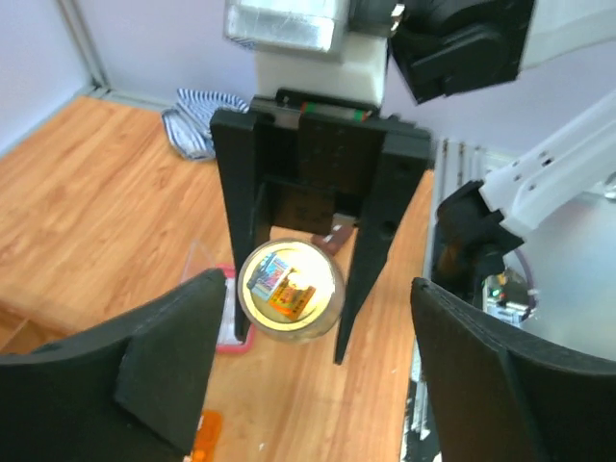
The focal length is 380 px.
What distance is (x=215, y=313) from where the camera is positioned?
0.450 ft

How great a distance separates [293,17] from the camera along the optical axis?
0.121 meters

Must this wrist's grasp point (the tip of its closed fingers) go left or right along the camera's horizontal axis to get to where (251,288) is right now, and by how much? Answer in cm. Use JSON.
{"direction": "left", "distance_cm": 2.5}

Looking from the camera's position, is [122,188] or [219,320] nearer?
[219,320]

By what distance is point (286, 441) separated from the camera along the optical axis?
381mm

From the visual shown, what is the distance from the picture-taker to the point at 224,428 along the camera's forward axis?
385 mm

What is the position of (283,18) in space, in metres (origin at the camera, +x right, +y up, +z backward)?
(-0.010, 0.071, -0.122)

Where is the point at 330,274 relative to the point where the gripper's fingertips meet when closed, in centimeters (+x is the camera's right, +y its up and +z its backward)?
(0.8, 0.2, -0.5)

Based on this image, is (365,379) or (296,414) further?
(365,379)

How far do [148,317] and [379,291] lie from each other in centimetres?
42.6

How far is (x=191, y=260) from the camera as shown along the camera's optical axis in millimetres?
510

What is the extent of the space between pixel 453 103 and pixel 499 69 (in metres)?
0.466

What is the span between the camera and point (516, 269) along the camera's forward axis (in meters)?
0.521

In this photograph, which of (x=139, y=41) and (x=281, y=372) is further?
(x=139, y=41)

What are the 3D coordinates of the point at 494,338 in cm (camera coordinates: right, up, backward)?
(4.0, -2.3, -8.3)

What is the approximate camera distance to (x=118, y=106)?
727mm

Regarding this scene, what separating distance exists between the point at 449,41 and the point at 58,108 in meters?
0.787

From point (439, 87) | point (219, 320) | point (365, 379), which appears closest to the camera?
point (219, 320)

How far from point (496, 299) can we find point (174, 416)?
0.484 metres

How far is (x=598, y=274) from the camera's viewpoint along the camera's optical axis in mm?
531

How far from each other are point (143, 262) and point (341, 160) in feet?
1.347

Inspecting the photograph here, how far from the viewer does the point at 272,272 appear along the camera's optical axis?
0.154 metres

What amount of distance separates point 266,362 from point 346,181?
0.985 ft

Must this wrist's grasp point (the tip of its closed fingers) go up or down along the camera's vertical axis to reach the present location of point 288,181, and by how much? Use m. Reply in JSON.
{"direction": "up", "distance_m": 0.048}

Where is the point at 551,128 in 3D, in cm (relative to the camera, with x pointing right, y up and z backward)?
(41.0, 18.3, -64.2)

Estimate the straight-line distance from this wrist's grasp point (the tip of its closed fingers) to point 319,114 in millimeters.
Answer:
76

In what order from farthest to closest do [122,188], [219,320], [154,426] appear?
1. [122,188]
2. [219,320]
3. [154,426]
